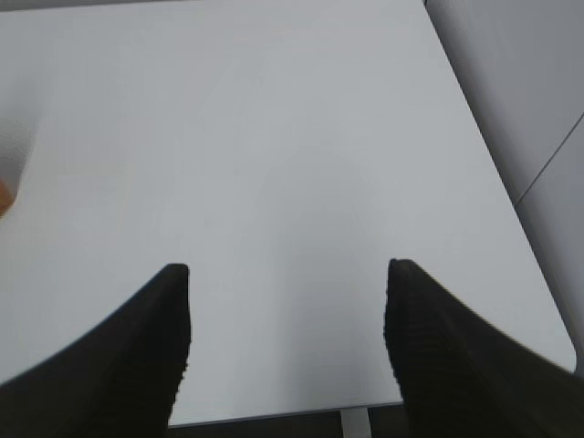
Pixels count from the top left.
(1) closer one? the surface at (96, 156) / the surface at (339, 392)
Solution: the surface at (339, 392)
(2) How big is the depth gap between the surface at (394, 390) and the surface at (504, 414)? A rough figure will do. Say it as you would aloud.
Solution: thirty-one centimetres
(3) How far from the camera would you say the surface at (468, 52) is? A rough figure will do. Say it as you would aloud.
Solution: fifty-eight centimetres
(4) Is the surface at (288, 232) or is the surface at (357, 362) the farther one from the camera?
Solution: the surface at (288, 232)
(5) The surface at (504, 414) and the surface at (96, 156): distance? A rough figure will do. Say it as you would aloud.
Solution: fifty-one centimetres
